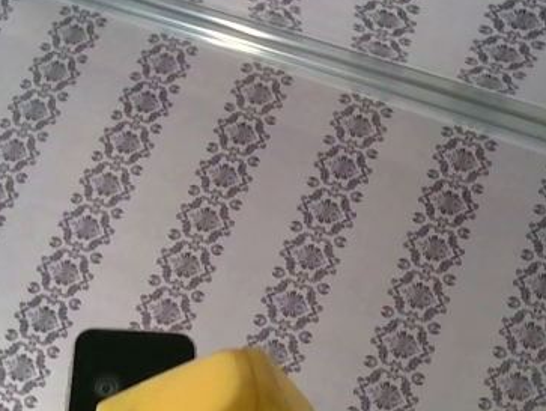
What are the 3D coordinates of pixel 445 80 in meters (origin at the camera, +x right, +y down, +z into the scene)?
(0.212, -0.152, 0.726)

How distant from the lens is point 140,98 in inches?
30.60

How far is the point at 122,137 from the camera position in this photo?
0.762 m

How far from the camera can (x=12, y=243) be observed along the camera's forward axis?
729 mm

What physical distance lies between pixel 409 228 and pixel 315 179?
0.128 meters

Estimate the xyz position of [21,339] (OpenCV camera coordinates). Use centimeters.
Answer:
(-29.5, 15.8, 69.2)

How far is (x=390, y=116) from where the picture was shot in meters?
0.747

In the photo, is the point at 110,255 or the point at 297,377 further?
the point at 110,255

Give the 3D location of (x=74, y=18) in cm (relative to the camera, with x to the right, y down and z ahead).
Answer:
(-27.0, -25.4, 81.9)

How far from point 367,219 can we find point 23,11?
0.551 meters

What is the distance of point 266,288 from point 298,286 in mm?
37

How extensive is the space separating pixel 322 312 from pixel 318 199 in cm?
13.7

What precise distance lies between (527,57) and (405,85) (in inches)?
5.93

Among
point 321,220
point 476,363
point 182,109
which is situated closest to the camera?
point 476,363

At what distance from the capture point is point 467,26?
0.627 m

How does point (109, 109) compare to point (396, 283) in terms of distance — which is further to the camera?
point (109, 109)

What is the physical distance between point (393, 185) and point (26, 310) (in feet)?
1.524

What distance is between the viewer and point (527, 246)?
27.04 inches

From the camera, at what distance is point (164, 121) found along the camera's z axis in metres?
0.766

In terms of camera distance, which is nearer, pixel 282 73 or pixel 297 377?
pixel 297 377

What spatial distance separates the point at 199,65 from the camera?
0.787 m

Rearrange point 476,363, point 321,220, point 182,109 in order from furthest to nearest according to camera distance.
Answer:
1. point 182,109
2. point 321,220
3. point 476,363

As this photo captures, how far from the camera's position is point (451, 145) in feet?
2.397
